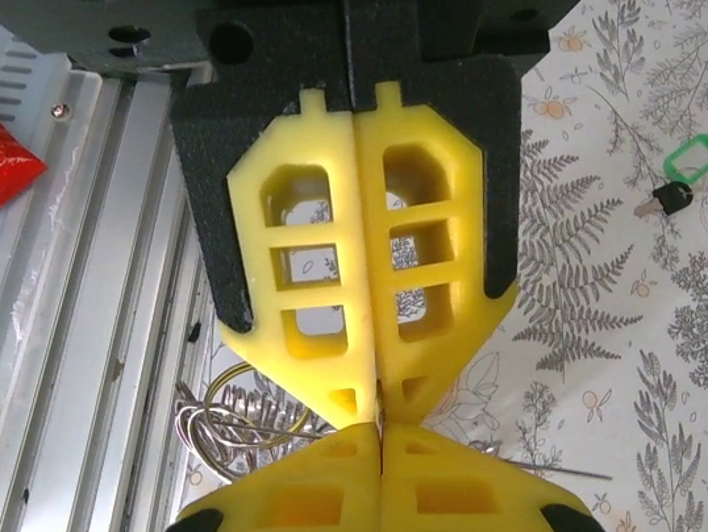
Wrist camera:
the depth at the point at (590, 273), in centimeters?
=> 29.1
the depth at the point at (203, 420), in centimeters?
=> 25.6
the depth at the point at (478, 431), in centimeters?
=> 26.2
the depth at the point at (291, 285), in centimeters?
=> 8.9
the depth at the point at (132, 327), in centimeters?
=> 26.9
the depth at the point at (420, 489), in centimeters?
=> 7.0
